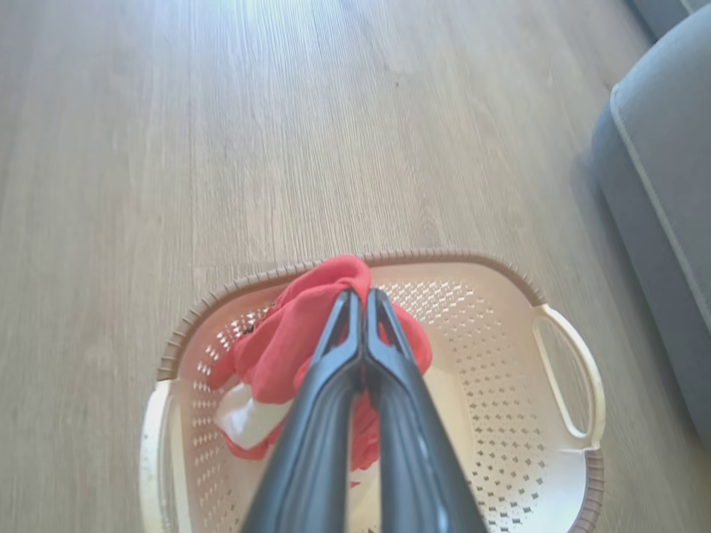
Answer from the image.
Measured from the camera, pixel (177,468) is 8.5 in away.
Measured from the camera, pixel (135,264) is 15.3 in away.
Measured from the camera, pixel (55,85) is 17.1 in away.
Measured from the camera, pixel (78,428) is 13.0 in away.
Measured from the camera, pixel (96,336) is 14.1 in away.
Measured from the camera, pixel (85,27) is 18.4 in away.
